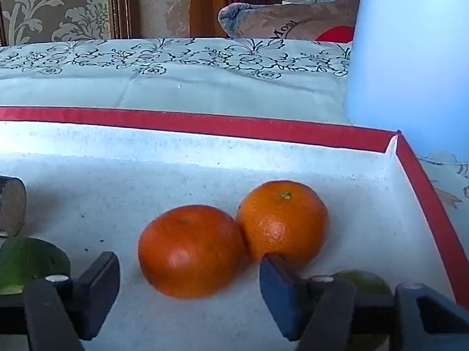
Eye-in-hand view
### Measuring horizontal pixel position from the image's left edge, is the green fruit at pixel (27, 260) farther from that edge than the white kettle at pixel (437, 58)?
no

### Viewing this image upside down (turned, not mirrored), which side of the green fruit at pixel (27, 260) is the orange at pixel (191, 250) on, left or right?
left

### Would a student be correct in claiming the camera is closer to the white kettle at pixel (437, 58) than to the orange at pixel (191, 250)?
no

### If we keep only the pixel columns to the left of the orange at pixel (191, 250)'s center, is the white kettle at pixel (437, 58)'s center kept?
no

